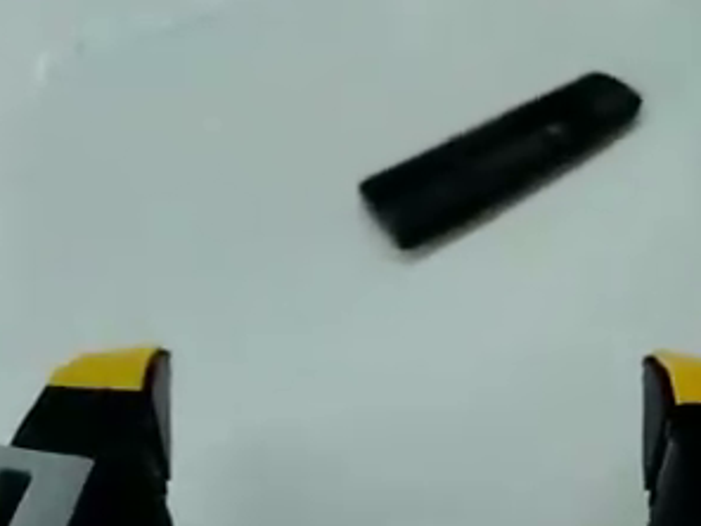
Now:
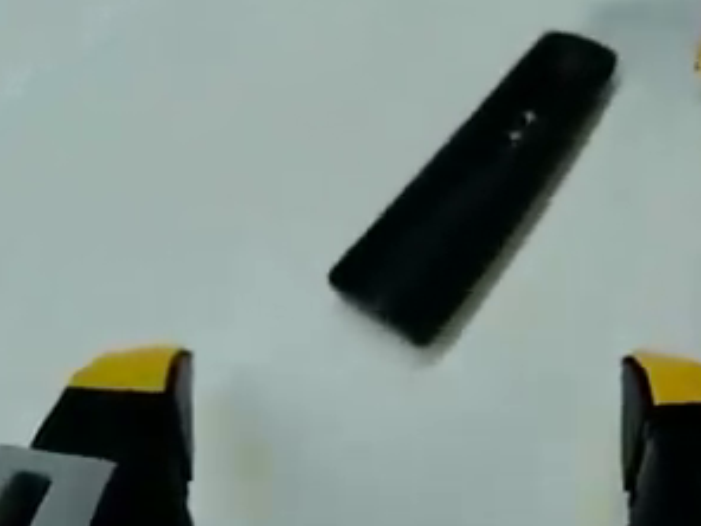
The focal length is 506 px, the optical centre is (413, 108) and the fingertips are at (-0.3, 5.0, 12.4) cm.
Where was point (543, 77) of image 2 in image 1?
[579, 102]
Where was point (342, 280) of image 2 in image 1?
[370, 190]
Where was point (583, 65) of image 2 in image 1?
[617, 105]
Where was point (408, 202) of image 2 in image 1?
[448, 150]
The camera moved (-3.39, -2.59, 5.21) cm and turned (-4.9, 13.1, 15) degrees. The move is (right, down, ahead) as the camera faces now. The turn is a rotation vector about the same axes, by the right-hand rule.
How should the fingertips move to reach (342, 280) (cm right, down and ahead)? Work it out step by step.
In image 1: (370, 190)
Lens distortion: too large to triangulate
Estimated depth ≈ 14.7 cm
Right of the camera ≈ -2.2 cm
Down from the camera ≈ 5.2 cm
From the fingertips = (right, down, depth) - fingertips = (-2.2, 5.2, 14.7) - (-0.3, 5.0, 12.4) = (-1.9, 0.2, 2.3) cm
Would closing now pinch that exact spot? no
